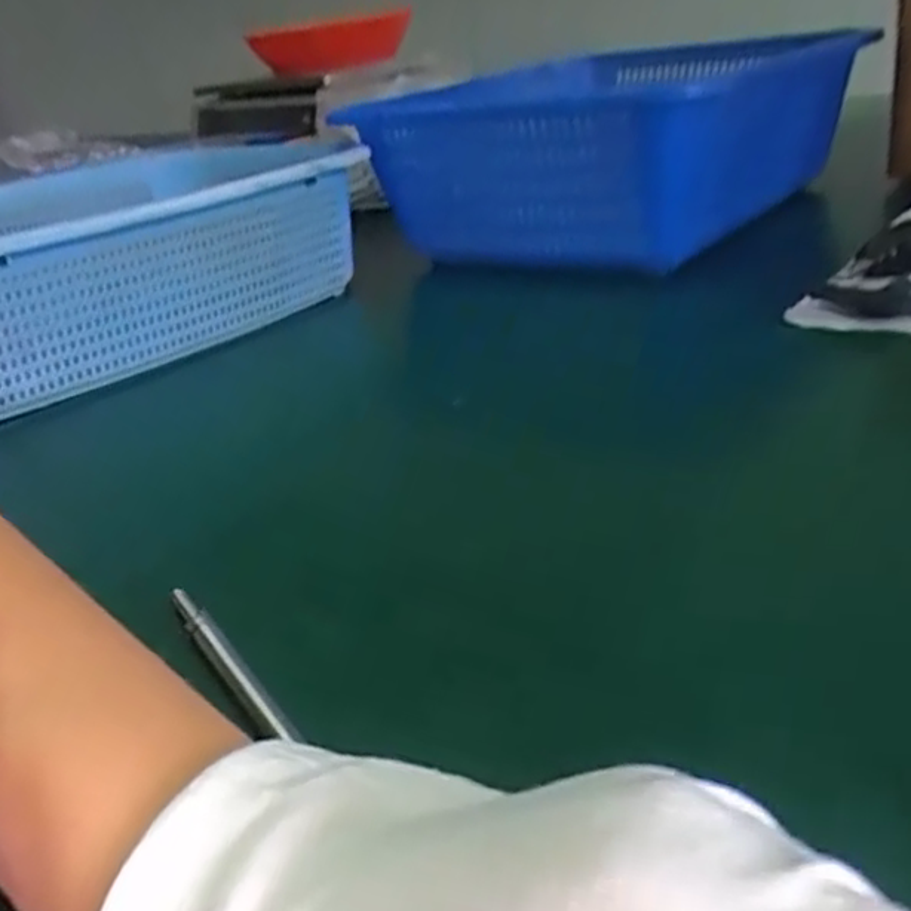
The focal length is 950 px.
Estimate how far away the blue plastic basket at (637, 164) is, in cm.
68.4
